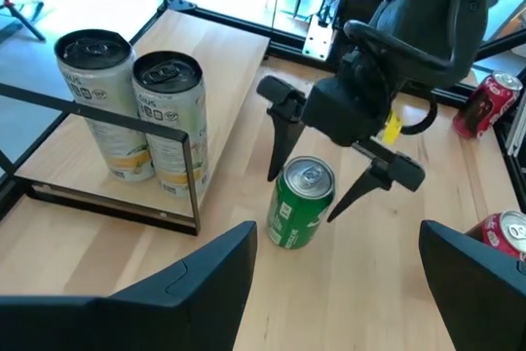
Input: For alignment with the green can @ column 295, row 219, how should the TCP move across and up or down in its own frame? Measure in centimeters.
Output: left 2 / down 10
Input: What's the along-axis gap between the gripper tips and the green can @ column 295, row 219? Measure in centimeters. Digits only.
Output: 21
